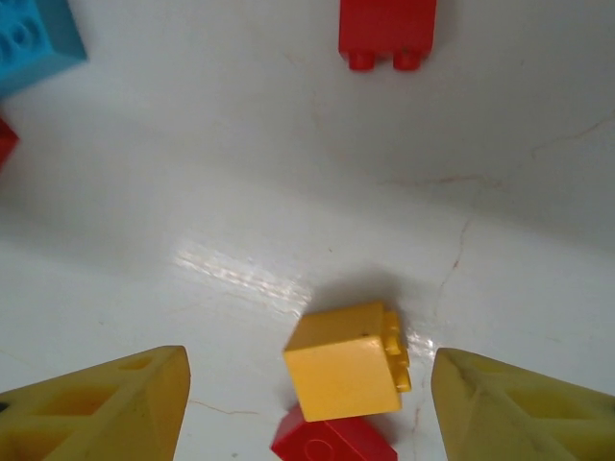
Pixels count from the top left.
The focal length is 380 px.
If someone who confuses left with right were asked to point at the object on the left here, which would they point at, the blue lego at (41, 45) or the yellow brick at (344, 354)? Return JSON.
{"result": "the yellow brick"}
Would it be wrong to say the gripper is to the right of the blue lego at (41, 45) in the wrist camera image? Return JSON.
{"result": "no"}
